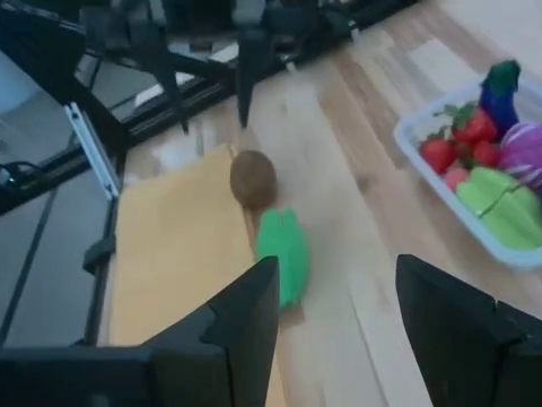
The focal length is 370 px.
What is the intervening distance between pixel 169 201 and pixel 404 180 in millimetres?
284

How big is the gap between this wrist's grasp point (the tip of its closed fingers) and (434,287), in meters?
0.03

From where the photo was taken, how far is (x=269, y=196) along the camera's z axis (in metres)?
0.41

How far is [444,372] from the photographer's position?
75 millimetres

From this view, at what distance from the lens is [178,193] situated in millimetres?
473

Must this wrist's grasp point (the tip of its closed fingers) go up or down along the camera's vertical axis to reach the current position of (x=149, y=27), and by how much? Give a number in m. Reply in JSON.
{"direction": "up", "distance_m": 0.158}

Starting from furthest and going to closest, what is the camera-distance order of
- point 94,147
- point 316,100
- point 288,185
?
point 94,147, point 316,100, point 288,185

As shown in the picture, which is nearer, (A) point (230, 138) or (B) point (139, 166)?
(A) point (230, 138)

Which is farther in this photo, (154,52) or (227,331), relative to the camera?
(154,52)

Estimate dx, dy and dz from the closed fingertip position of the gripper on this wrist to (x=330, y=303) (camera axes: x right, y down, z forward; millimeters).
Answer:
(31, 67, 205)

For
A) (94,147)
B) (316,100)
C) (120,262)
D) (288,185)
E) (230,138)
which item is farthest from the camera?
(94,147)

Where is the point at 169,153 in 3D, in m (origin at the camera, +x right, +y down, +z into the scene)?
(-0.153, -0.077, 0.577)

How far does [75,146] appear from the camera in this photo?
68.8 centimetres

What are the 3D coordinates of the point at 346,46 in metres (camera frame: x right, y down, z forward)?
(0.113, -0.234, 0.541)

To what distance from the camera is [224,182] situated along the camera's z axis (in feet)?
1.49

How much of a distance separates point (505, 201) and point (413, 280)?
0.686 feet

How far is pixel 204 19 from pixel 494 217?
27.9 cm

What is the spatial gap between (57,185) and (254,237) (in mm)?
454

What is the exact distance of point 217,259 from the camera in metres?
0.39

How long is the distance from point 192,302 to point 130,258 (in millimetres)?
123

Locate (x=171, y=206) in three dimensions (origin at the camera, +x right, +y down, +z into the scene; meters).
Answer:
(-0.122, 0.004, 0.467)

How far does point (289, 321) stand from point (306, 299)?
2.4 centimetres

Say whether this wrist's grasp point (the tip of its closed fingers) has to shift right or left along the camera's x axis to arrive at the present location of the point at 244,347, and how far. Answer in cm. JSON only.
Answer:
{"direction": "left", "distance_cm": 2.5}

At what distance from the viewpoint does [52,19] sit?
0.49 m

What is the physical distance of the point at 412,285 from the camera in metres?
0.09

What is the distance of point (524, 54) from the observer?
1.248ft

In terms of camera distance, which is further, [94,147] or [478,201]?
[94,147]
